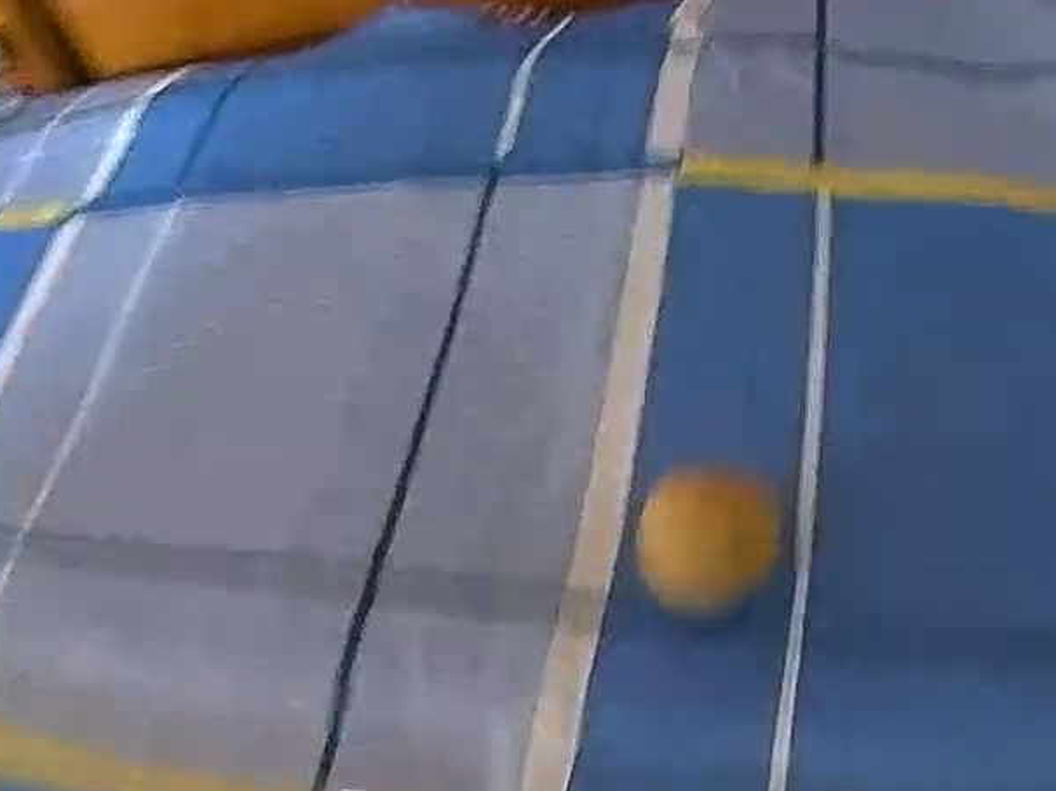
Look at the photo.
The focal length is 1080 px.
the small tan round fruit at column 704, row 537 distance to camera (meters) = 0.18
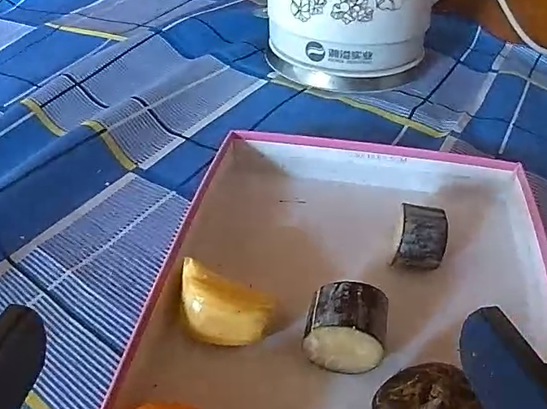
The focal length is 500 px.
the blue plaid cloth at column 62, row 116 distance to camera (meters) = 0.39
